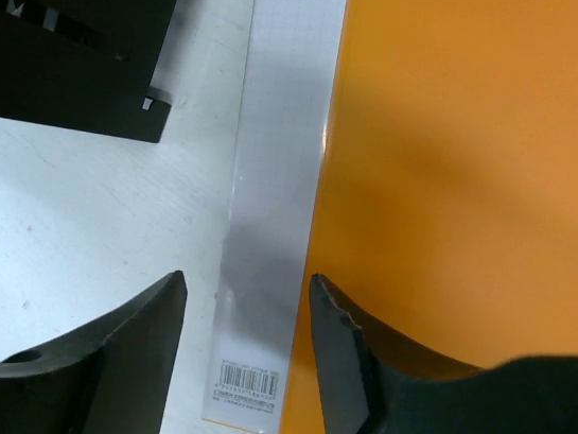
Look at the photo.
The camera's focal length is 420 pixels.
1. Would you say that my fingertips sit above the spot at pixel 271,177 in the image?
no
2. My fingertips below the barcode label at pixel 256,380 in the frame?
no
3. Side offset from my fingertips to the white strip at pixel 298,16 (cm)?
right by 1.8 centimeters
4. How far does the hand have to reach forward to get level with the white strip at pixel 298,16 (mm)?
around 79 millimeters
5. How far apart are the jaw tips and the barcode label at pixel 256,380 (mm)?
around 63 millimeters
